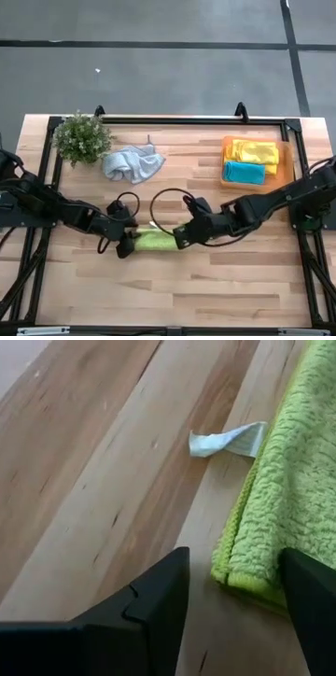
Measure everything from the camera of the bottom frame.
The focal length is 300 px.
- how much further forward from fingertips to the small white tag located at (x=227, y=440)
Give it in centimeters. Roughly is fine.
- Roughly 4 cm
